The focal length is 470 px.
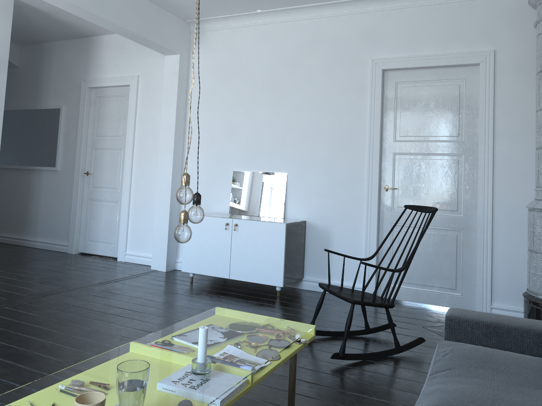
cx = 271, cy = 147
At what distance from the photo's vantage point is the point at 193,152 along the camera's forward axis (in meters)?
5.78

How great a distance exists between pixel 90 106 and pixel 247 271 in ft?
11.8

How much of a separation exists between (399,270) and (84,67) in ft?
17.8

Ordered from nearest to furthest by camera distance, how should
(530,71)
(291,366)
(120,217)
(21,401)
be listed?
(291,366) < (530,71) < (120,217) < (21,401)

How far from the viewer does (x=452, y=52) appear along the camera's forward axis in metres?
4.56

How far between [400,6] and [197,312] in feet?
11.7

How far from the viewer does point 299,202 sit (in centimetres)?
512

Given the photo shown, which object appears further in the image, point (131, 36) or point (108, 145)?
point (108, 145)

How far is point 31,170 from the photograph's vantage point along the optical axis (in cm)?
704

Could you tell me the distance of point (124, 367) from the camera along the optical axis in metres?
1.45

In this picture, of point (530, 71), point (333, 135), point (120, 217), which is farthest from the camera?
point (120, 217)

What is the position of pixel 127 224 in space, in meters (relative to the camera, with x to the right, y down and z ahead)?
(-1.88, 1.01, 6.11)

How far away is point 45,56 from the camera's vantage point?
7128mm

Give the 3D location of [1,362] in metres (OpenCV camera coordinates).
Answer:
(-1.58, 1.26, 2.72)

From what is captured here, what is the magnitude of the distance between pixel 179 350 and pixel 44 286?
3.44 m

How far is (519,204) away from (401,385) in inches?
90.2

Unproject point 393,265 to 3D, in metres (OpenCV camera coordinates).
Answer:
(1.23, 1.18, 4.68)

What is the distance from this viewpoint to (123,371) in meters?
1.38

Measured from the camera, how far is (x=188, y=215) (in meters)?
1.92

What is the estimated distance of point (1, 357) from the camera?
279 cm

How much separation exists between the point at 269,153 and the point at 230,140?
54cm

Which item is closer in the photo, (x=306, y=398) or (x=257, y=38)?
(x=306, y=398)
